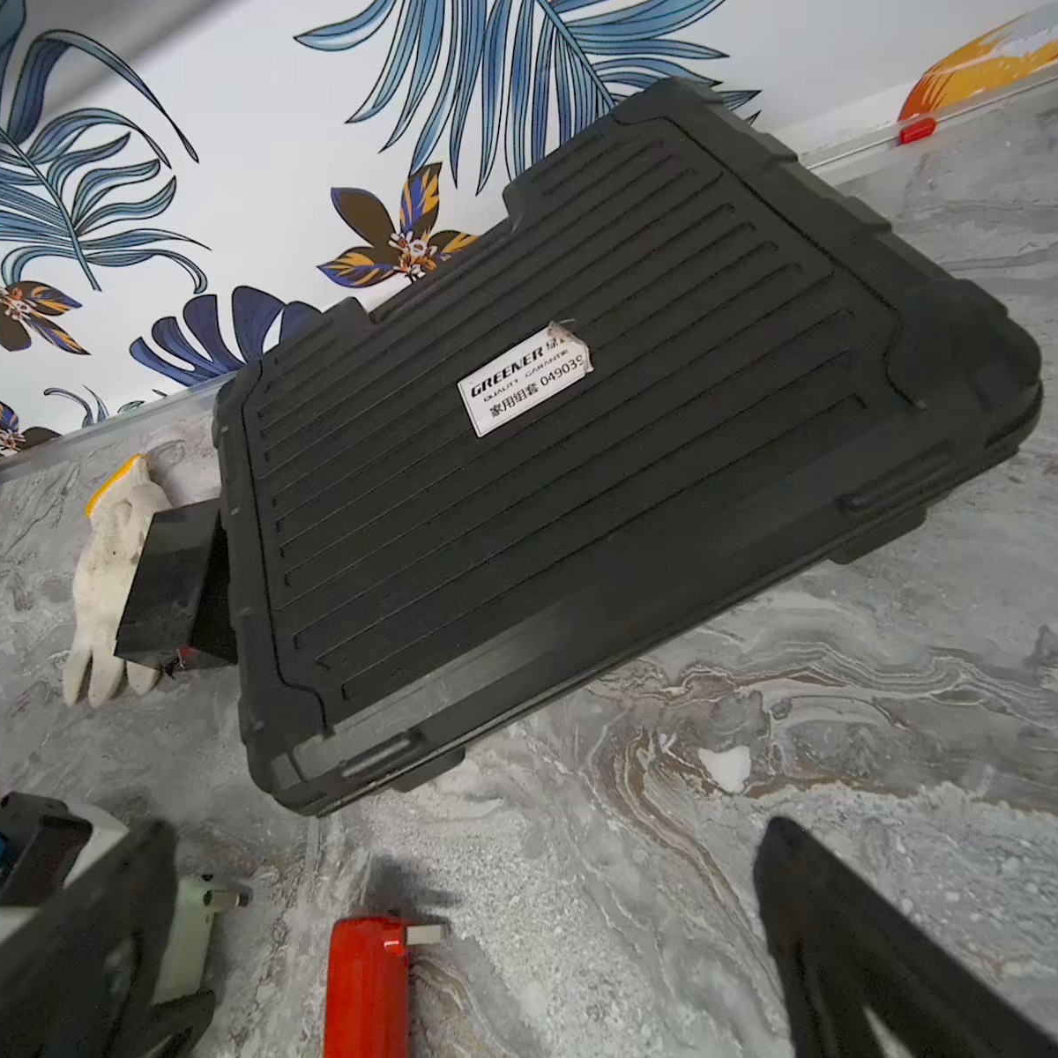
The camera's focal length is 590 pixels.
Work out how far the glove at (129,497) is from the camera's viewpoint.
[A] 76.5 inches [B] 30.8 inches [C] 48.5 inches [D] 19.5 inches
[D]

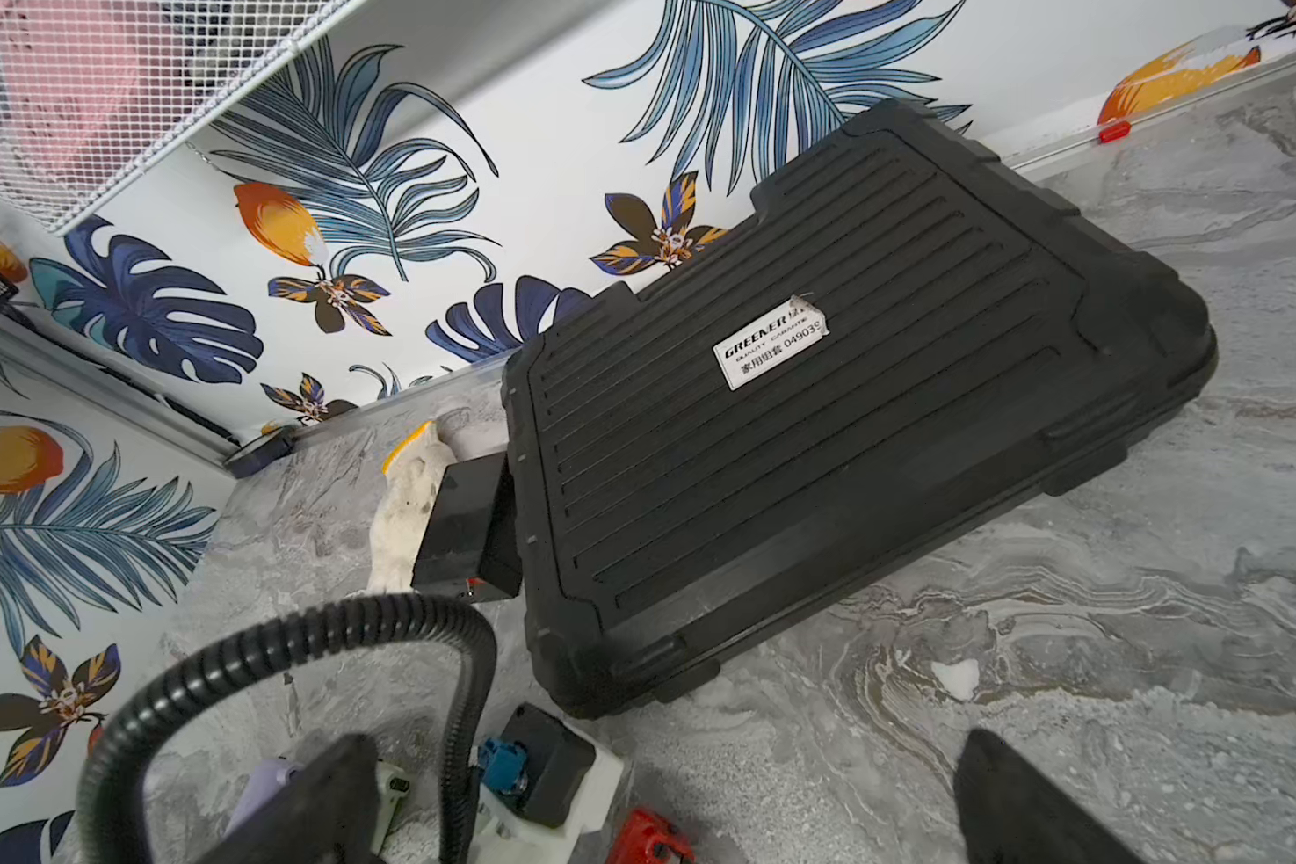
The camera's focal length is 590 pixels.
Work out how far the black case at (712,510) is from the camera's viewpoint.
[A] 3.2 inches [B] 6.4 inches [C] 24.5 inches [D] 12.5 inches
[D]

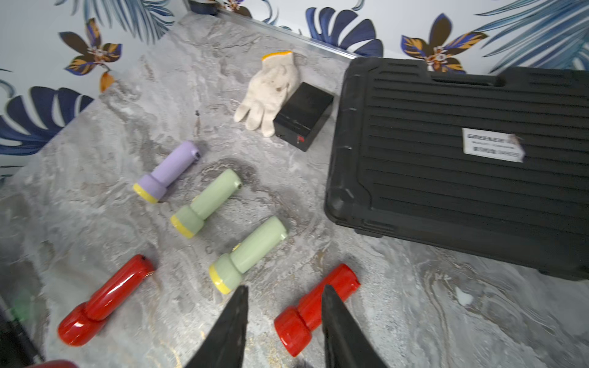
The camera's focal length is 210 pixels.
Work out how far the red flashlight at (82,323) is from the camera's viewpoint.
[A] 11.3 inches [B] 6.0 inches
[A]

